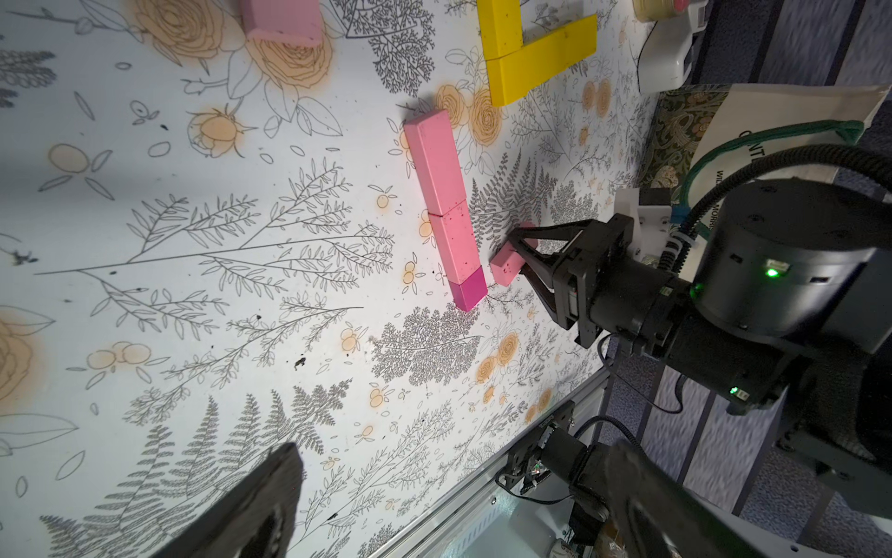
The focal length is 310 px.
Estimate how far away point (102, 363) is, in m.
0.133
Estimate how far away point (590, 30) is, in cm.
29.2
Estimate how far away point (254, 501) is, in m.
0.078
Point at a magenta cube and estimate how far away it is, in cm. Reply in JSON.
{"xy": [469, 294], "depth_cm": 27.1}
